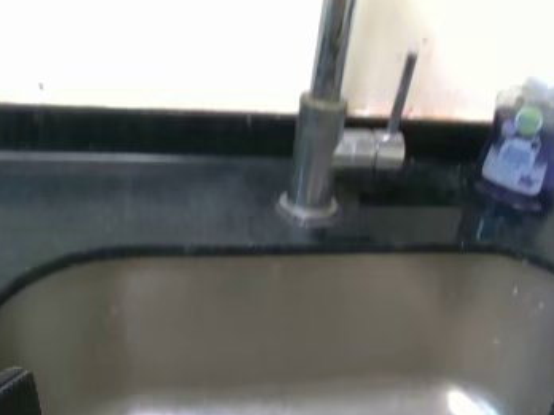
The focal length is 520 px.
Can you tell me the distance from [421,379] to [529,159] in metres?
0.228

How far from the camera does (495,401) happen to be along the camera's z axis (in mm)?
459

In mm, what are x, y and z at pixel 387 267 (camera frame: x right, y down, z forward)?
(91, 50, 424)

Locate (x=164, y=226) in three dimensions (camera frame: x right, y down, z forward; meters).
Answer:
(-0.087, 0.015, 0.407)

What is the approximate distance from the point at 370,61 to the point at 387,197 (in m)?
0.134

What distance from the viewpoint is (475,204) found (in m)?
0.489

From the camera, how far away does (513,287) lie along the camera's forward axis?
0.439 m

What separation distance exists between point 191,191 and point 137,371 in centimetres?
15.7

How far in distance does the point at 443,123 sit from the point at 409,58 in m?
0.158

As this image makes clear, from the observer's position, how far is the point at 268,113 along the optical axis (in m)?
0.501

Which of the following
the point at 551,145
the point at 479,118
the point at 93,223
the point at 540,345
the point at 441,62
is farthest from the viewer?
the point at 479,118

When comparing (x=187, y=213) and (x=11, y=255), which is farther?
(x=187, y=213)

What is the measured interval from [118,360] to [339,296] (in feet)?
0.608

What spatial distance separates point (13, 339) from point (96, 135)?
8.15 inches

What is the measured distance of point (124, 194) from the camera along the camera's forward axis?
1.444 ft

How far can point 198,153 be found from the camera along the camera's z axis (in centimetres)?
50.5

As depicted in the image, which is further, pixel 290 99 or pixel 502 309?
pixel 290 99

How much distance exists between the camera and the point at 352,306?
1.430 ft

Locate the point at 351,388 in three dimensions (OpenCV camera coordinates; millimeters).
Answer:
(69, 168, 474)

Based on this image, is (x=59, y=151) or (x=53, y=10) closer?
(x=53, y=10)

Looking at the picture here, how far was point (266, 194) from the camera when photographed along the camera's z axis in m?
0.462

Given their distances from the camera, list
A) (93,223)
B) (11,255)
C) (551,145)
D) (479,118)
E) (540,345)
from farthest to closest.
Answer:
(479,118), (551,145), (540,345), (93,223), (11,255)

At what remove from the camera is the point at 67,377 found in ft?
1.291
